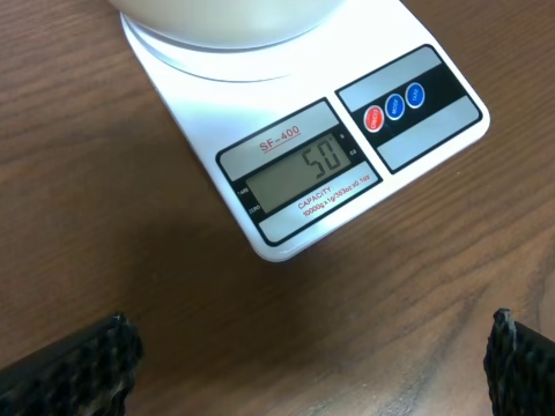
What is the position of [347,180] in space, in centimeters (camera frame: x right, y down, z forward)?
(3.6, -1.4, 18.8)

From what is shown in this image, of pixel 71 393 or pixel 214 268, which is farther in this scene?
pixel 214 268

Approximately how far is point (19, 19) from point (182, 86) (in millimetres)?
136

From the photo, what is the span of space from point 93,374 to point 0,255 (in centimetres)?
15.1

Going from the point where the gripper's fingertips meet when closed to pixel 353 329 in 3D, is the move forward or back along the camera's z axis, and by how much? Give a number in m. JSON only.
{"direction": "forward", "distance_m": 0.084}

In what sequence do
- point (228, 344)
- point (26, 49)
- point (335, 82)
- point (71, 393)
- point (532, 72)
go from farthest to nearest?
point (26, 49), point (532, 72), point (335, 82), point (228, 344), point (71, 393)

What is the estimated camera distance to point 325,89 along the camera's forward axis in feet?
0.656

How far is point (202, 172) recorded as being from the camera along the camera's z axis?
0.210 meters

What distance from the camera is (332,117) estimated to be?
196 mm

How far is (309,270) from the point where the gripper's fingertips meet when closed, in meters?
0.095

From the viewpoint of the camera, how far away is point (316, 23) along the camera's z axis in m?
0.182

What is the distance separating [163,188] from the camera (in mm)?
208

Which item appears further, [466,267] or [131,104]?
[131,104]

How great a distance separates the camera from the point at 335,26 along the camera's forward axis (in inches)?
8.17

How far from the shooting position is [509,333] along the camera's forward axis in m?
0.085

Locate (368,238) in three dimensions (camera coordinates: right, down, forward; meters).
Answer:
(0.048, 0.016, 0.193)

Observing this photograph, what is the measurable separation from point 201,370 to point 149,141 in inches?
4.93

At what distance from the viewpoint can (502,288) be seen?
0.181 meters

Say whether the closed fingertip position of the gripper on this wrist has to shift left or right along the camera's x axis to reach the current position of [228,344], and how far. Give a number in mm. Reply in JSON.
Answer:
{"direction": "left", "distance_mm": 32}

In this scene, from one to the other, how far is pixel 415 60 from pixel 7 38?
0.248 meters

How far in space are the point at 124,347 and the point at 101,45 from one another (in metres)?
0.211

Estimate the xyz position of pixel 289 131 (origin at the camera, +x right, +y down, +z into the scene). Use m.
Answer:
(0.007, -0.039, 0.193)

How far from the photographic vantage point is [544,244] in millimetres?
187

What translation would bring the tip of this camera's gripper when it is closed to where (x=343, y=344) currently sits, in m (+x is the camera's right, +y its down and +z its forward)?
(0.023, 0.031, 0.082)

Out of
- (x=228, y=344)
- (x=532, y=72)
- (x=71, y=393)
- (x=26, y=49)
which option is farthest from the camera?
(x=26, y=49)

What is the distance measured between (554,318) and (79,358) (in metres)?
0.204
